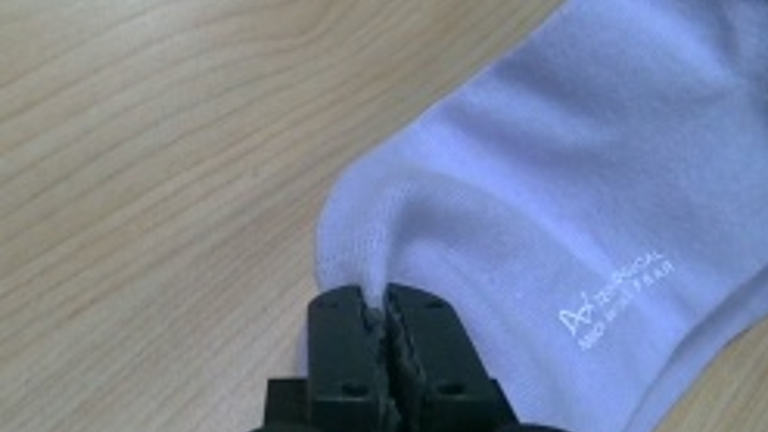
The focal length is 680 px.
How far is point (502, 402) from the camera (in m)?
0.078
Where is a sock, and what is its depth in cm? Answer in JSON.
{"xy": [598, 188], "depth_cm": 16.5}
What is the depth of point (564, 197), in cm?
16.6
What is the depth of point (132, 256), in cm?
17.8
